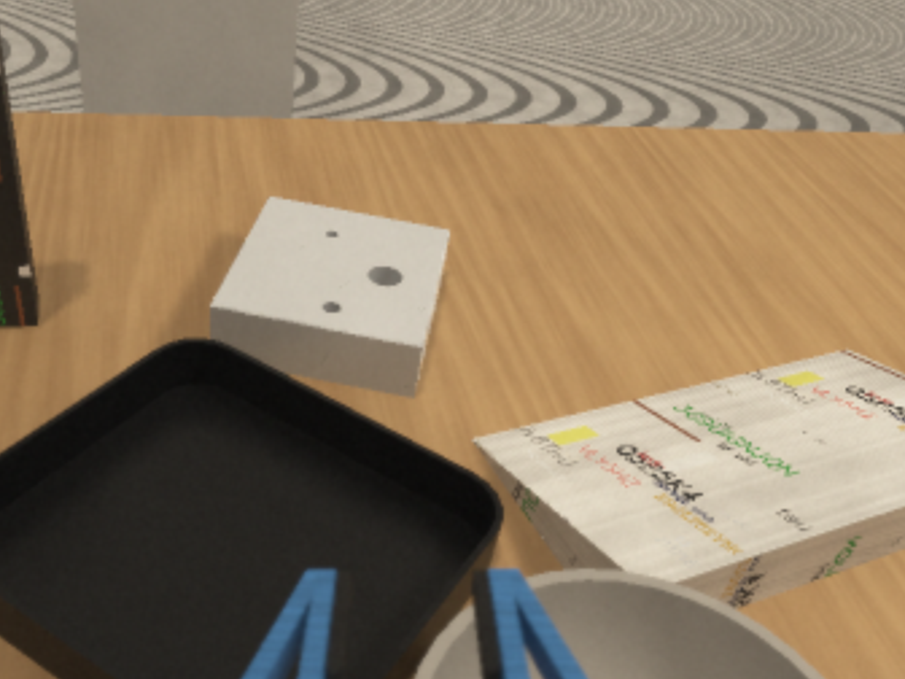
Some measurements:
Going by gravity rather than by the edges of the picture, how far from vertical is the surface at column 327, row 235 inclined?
90 deg
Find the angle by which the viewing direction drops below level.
36 deg
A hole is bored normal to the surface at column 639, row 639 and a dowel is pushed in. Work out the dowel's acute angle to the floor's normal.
63 deg
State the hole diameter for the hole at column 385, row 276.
0.4 inches
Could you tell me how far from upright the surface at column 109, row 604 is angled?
90 deg
